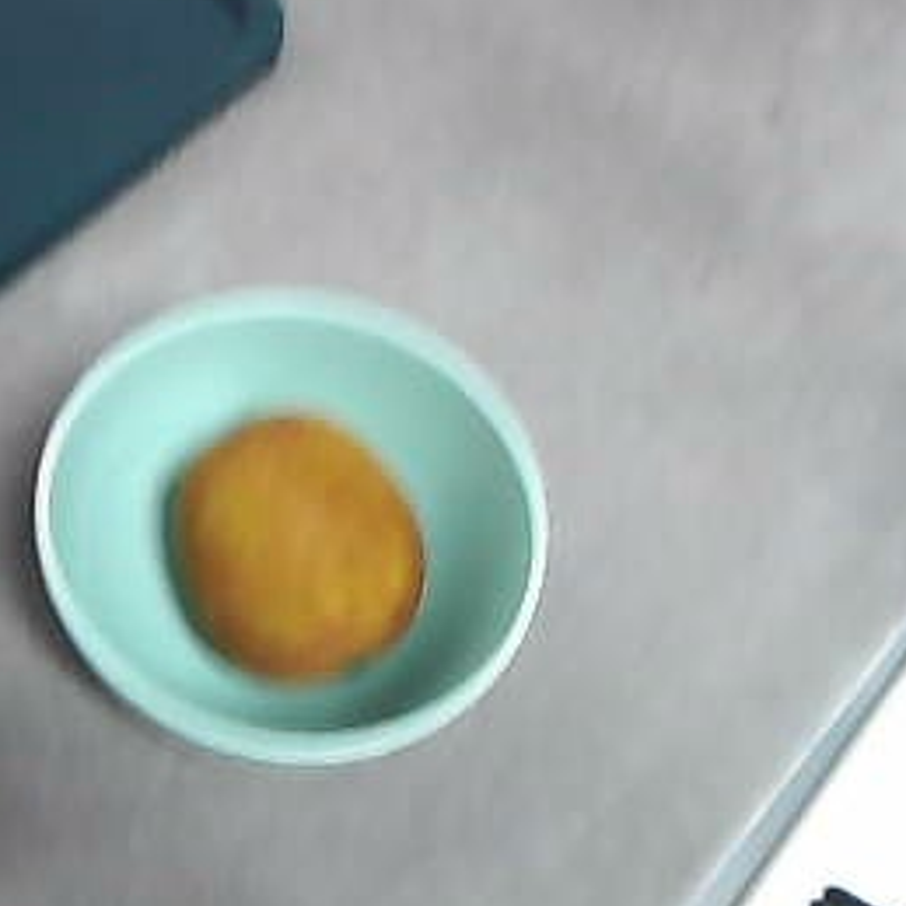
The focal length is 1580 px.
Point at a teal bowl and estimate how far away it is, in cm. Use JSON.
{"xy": [236, 358], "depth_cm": 41.4}
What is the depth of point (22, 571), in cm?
41.5
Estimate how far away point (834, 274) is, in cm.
49.0
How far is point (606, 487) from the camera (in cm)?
44.8
